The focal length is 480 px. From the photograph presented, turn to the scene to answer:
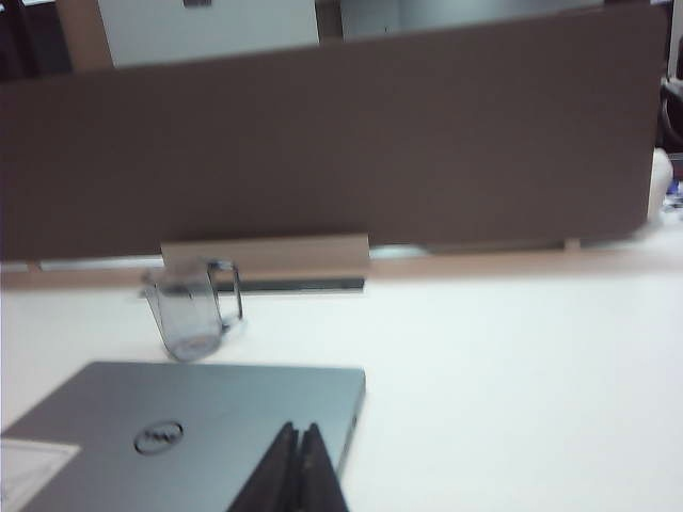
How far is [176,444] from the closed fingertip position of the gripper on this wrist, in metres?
0.365

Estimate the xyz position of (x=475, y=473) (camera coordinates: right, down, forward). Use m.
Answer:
(0.098, 0.168, 0.375)

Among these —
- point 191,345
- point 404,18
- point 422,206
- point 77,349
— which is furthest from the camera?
point 404,18

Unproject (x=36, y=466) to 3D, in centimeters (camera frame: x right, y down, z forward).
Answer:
(-25.8, 17.6, 40.2)

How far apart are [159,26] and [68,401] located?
2.151 meters

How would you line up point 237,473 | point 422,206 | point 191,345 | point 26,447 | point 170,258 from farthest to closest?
point 170,258
point 422,206
point 191,345
point 26,447
point 237,473

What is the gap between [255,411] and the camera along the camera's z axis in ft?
1.451

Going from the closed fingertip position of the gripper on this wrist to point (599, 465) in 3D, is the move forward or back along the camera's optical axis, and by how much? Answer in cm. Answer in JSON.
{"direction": "forward", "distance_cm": 27.3}

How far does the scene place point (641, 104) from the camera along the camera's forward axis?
67.1 cm

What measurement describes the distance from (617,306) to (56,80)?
3.000ft

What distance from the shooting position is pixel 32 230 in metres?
0.939

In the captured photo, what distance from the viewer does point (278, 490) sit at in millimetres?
79

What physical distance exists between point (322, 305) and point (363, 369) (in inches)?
8.21

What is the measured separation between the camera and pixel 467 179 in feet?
2.465

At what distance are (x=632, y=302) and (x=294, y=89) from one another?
0.553m

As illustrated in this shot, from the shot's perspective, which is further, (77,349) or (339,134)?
(339,134)

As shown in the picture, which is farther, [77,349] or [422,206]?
[422,206]

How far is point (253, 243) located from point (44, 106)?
43.0cm

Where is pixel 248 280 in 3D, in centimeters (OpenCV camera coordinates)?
(-16.6, 4.3, 80.8)

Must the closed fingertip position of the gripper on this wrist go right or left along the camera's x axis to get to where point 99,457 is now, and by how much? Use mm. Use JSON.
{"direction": "left", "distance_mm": 197}

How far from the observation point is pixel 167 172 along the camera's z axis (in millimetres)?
838

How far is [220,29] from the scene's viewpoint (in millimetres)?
2316

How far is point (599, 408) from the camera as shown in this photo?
0.429 meters

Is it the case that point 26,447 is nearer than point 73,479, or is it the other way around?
point 73,479

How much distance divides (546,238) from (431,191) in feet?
0.640

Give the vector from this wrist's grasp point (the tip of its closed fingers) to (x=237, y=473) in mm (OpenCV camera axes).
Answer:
(-76, 131, 278)

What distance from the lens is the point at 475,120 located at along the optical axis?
28.20 inches
